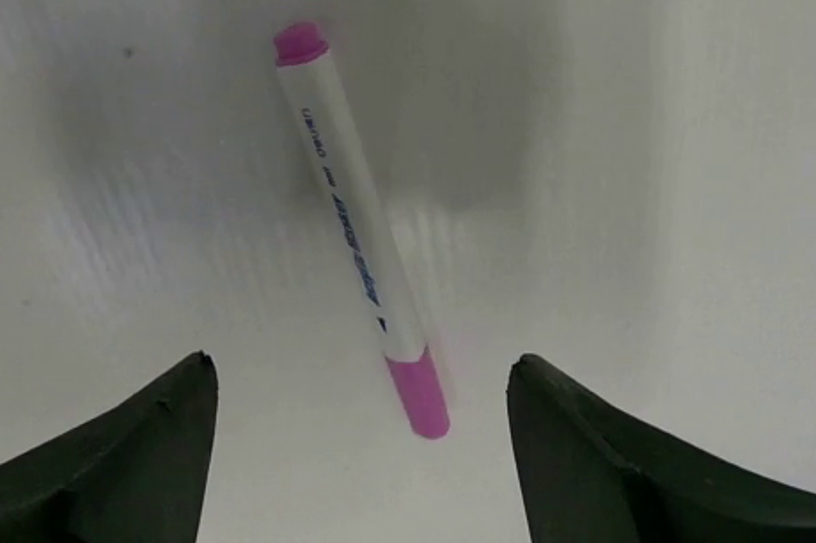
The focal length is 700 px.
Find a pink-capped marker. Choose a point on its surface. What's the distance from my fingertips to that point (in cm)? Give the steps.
Where the fingertips would meet: pixel (361, 374), depth ≈ 14.9 cm
Pink-capped marker: pixel (304, 64), depth ≈ 16.3 cm
Forward = object depth - fingertip depth = 16.3 - 14.9 = 1.4 cm
Right of the fingertips ≈ -1.4 cm
Down from the fingertips ≈ -7.0 cm
Straight-line distance = √(forward² + right² + down²) = √(1.4² + (-1.4)² + (-7.0)²) = 7.3 cm
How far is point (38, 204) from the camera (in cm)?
17.6
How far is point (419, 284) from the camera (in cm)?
19.2
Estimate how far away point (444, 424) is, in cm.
21.6
